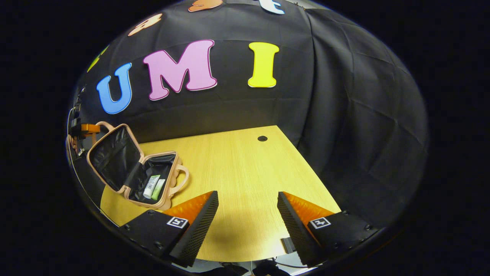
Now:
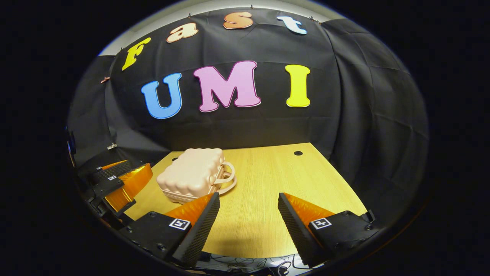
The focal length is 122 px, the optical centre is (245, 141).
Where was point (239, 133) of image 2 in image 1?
[195, 120]
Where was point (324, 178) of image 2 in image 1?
[291, 169]
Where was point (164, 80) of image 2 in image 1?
[116, 73]
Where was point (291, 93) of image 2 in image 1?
[254, 72]
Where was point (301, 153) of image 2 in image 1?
[266, 138]
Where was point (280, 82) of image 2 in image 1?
[241, 61]
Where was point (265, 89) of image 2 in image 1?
[223, 69]
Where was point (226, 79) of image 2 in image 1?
[176, 61]
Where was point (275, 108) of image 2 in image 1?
[235, 89]
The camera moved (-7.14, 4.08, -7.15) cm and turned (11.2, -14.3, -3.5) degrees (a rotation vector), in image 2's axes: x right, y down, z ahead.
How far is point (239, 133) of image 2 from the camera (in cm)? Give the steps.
Same point in image 1: (195, 120)
Lens distortion: too large to triangulate
Depth by eye ≈ 77.5 cm
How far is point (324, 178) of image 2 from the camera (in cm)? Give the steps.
Same point in image 1: (291, 169)
Lens distortion: too large to triangulate
Depth by eye ≈ 45.2 cm
